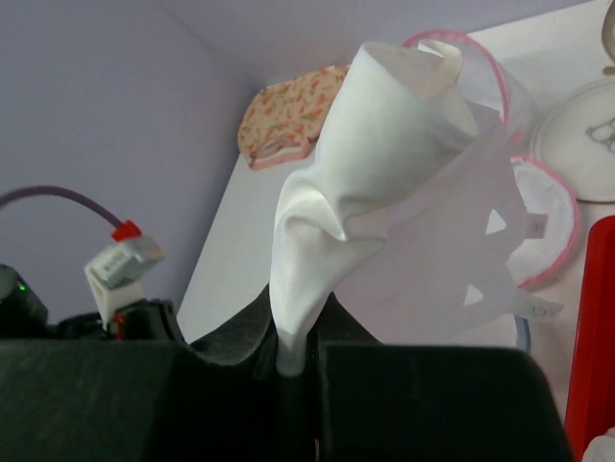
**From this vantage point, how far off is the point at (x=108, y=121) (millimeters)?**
730mm.

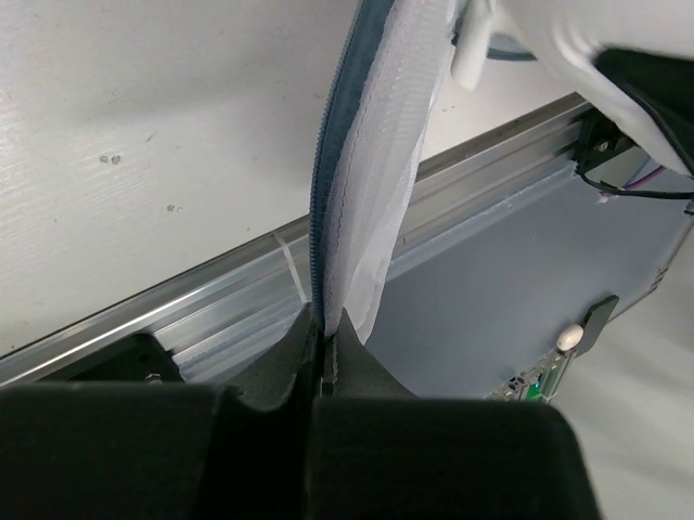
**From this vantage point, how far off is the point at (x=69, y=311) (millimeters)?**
243mm.

